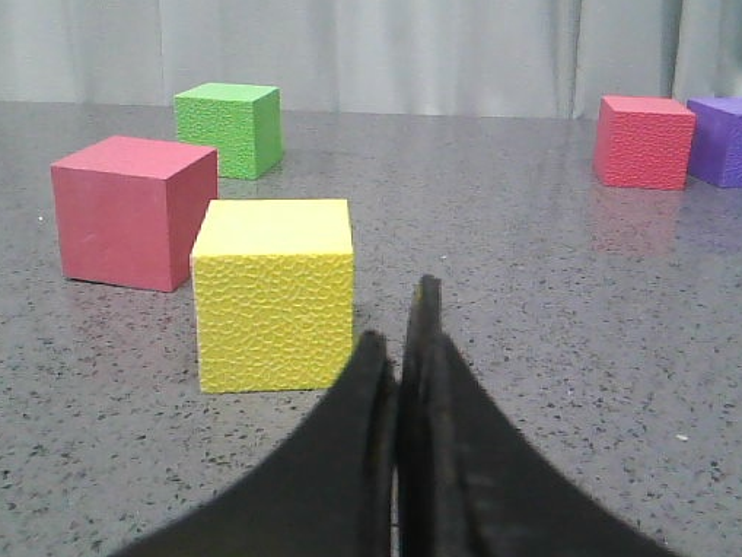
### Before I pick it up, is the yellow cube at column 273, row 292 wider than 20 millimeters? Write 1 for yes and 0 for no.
1

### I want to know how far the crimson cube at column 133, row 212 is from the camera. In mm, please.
350 millimeters

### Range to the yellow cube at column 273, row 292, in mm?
271 millimeters

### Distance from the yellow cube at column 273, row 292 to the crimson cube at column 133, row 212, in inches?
4.7 inches

